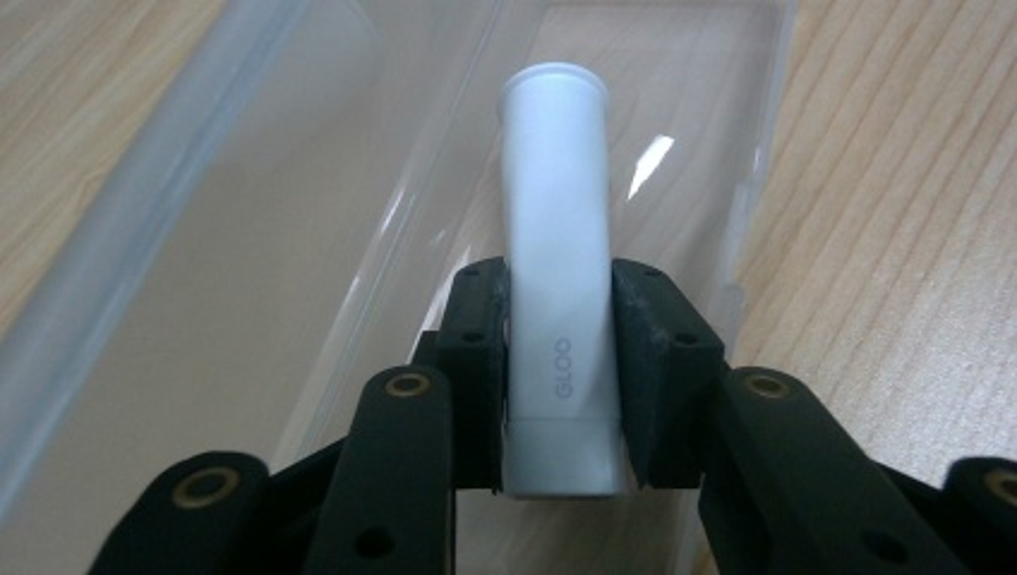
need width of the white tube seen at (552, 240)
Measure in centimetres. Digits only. 1.8
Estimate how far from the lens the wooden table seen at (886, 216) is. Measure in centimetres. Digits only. 11.1
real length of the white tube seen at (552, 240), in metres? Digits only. 0.081
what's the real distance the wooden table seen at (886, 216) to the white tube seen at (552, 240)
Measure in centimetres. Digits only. 7.5
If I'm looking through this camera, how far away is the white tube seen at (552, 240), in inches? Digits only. 3.7
